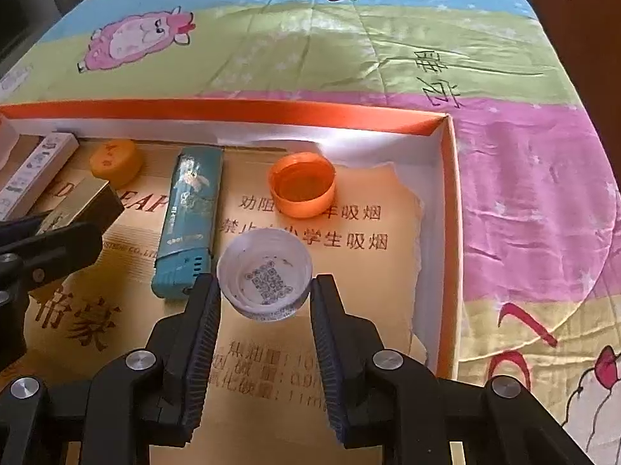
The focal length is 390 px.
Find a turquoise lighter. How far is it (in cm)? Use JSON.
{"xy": [181, 258], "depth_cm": 15.1}
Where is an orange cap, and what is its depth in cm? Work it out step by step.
Pixel: (301, 180)
Edges: (270, 189), (334, 182)
Size in the image = √((334 - 270)² + (189 - 182)²) = 64 px
True size ≈ 2.9 cm
Depth = focal length × true size / size in the image = 390 × 2.9 / 64 = 17.7 cm
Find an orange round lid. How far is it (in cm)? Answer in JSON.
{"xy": [118, 160], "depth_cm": 19.9}
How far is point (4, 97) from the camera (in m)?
0.315
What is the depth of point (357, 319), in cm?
9.6
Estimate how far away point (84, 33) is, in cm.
37.0
